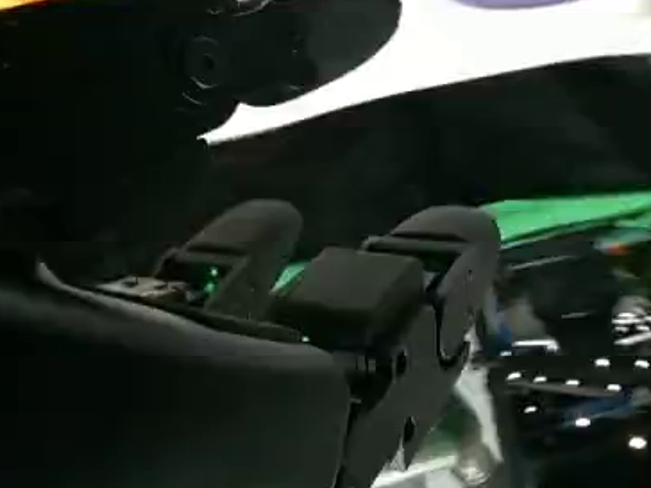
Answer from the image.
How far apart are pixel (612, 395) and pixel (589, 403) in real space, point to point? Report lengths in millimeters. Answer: 161 mm
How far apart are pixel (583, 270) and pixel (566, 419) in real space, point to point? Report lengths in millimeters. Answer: 1465 mm
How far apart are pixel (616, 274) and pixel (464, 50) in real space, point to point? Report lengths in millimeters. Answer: 3483 mm
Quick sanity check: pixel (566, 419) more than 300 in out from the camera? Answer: No
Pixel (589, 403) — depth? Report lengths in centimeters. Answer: 463.3 cm
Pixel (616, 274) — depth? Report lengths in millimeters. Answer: 3673 mm
